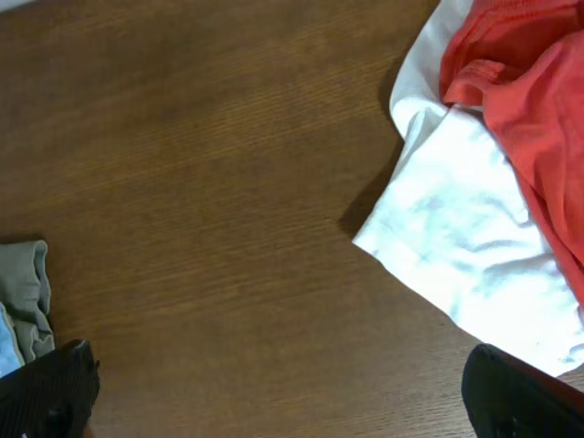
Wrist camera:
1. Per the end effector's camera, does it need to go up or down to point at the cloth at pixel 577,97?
up
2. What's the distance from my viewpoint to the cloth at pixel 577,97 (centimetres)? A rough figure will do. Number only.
21
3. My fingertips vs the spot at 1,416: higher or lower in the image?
Higher.
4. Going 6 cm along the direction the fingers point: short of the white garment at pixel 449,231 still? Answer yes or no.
Yes.
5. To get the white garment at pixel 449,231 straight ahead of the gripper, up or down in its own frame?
down
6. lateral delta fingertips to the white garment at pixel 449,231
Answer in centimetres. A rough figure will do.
right by 10
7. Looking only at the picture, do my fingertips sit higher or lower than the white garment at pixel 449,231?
Lower.
